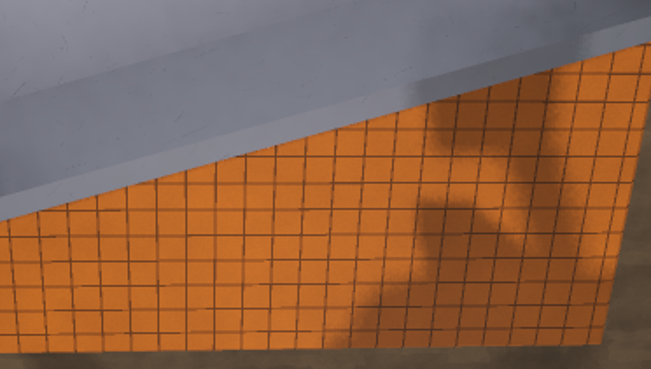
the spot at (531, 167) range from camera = 0.32 m
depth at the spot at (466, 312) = 0.34 m
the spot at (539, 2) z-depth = 0.24 m
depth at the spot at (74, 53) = 0.27 m
